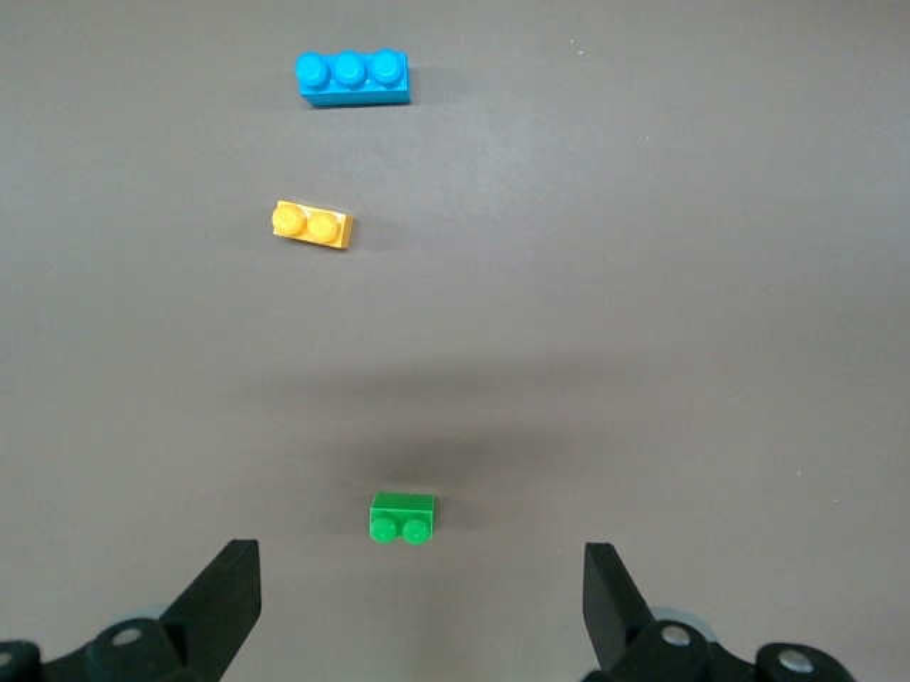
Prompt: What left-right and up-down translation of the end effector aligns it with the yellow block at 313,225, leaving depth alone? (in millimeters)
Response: Left: 119 millimetres / up: 141 millimetres.

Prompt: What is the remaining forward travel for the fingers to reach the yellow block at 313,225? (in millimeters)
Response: ~335 millimetres.

